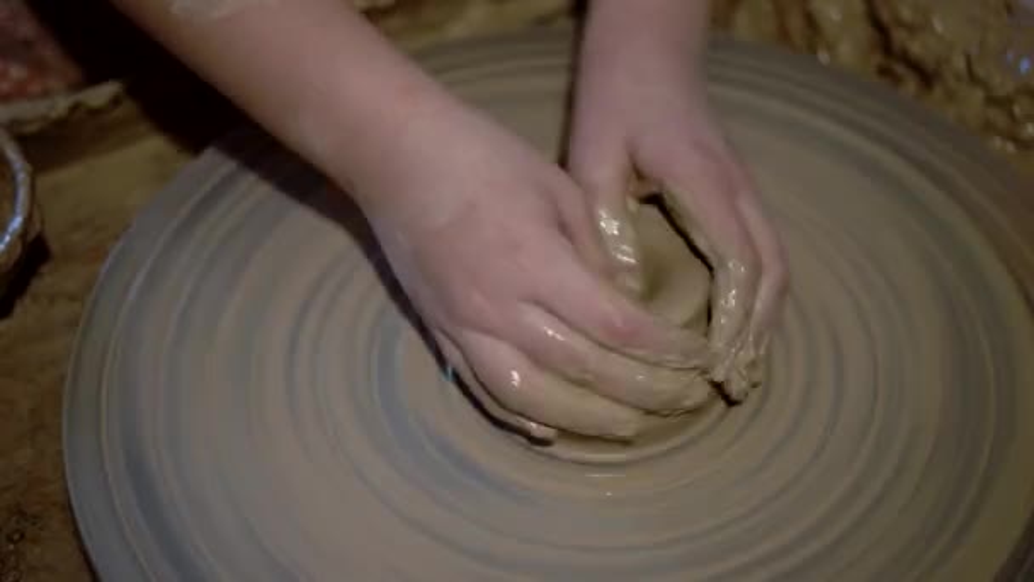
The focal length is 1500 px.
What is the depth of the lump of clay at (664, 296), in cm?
50.8
